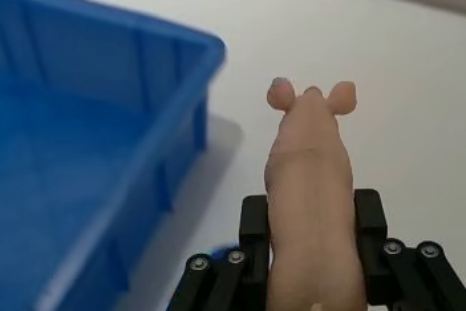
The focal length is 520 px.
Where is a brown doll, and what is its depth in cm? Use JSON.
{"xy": [316, 270], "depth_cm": 14.5}
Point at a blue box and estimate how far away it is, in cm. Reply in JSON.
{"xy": [39, 114], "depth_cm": 32.4}
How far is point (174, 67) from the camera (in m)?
0.30
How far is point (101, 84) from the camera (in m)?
0.33
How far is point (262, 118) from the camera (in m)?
0.35
